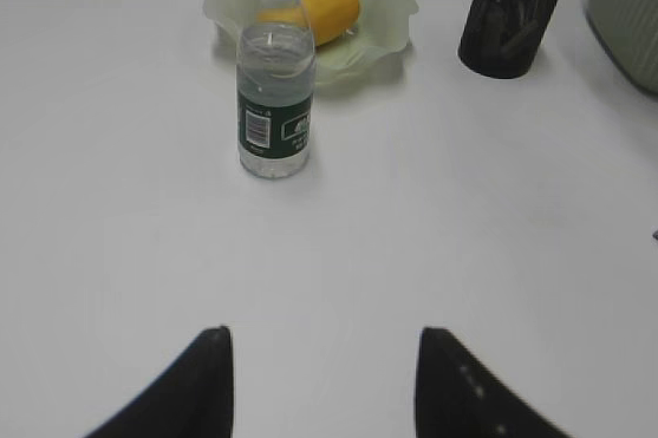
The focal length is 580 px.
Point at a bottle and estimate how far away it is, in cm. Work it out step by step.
Position in the image: (275, 51)
Opposite edges: (238, 64), (314, 64)
Apparent size = 314 - 238 = 76 px
Real size ~ 5.3 cm
Distance from the camera = focal length * real size / apparent size = 580 * 5.3 / 76 = 40.4 cm
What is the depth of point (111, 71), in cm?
55.3
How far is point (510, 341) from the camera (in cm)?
38.1
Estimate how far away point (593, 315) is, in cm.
40.0
